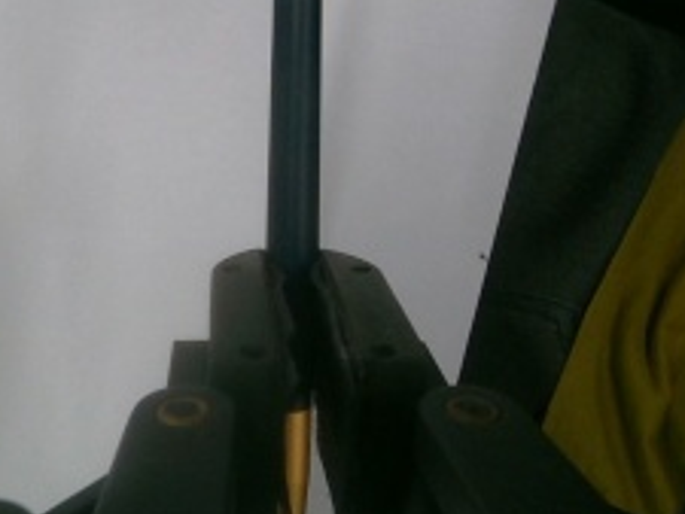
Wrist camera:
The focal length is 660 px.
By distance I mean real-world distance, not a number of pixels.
Euclidean distance the spot at column 44, row 168 to the spot at column 19, row 22 = 1.8 in
the spot at column 44, row 168 vs the spot at column 153, row 424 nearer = the spot at column 153, row 424
depth reading for the spot at column 19, row 22 = 7.3 in
est. distance the spot at column 153, row 424 to the spot at column 342, row 28 = 7.0 in
shallower of the spot at column 342, row 28 and the spot at column 540, row 89 = the spot at column 342, row 28
